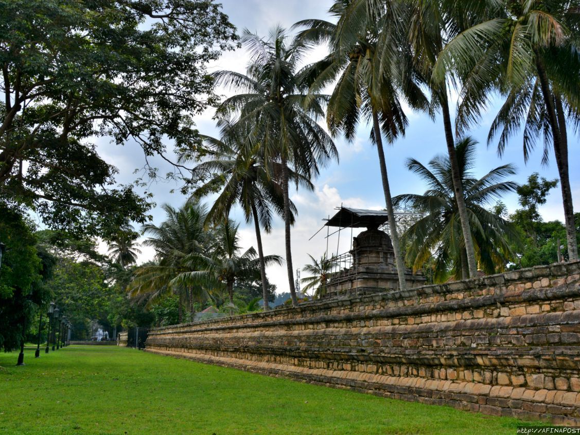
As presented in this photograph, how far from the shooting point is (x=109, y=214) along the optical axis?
12973 millimetres

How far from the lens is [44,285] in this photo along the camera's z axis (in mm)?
22423

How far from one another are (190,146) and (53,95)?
3.64 meters

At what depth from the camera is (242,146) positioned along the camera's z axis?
65.7ft

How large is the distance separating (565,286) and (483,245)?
46.2 feet

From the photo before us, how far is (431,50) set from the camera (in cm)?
1131

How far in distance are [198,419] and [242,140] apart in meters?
15.0

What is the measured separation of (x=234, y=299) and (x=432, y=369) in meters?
40.8

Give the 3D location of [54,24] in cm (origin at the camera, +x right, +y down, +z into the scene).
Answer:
(-472, -386, 1041)

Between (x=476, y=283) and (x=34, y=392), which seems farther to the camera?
(x=34, y=392)

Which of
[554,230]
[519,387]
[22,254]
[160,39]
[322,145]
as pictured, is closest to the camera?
[519,387]

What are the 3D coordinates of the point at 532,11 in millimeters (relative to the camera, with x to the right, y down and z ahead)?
(3960, -3363, 8451)

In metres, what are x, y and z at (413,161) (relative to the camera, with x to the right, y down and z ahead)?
(5.06, -2.28, 21.20)

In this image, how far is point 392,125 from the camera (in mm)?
14628

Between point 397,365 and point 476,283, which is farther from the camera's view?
point 397,365

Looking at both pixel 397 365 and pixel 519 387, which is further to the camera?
pixel 397 365

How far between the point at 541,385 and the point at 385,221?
15.6 m

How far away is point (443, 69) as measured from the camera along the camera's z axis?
8926 mm

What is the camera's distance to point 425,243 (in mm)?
20351

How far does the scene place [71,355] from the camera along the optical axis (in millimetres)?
29321

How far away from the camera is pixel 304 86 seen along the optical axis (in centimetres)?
1865

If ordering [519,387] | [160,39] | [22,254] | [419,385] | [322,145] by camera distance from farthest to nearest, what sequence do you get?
[322,145] > [22,254] > [160,39] > [419,385] > [519,387]

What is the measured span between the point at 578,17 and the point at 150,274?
2900cm
